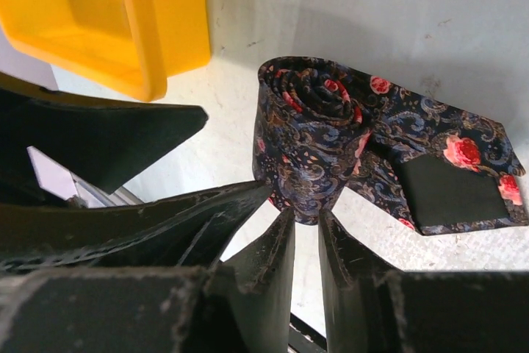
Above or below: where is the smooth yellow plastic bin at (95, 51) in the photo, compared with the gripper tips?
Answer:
In the photo, the smooth yellow plastic bin at (95, 51) is above the gripper tips.
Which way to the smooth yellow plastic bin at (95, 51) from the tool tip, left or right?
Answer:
Should be left.
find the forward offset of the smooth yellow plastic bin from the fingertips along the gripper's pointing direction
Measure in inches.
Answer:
Approximately 7.3 inches.
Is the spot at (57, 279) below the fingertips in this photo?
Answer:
Yes.
